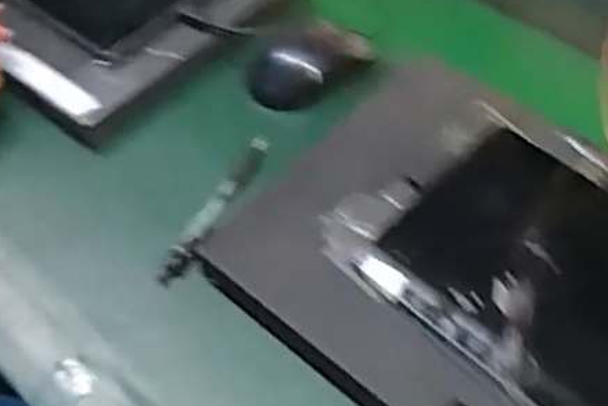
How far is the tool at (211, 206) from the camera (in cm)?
55.9
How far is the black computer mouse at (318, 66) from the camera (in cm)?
64.6
